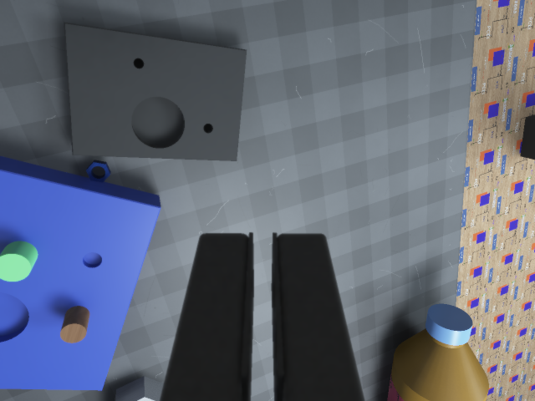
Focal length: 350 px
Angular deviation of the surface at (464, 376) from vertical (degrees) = 57
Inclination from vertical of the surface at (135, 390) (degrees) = 0
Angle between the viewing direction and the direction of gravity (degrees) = 28
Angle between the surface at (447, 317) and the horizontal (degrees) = 90
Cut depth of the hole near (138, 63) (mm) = 8
